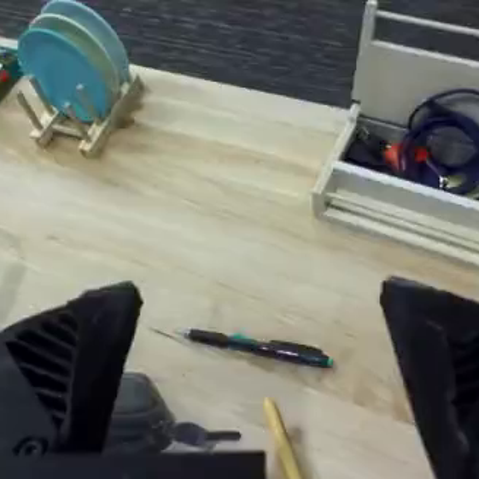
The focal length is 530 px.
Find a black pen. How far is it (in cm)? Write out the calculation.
Location: (259, 348)
Opposite edges: (184, 333), (332, 360)
Size in the image = √((332 − 184)² + (360 − 333)²) = 150 px
True size ≈ 13.5 cm
Distance = focal length × true size ÷ size in the image = 530 × 13.5 ÷ 150 = 47.7 cm
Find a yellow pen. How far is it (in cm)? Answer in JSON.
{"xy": [286, 460], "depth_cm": 42.4}
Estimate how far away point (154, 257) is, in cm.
54.2
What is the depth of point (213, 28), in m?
2.076
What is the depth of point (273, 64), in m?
1.938
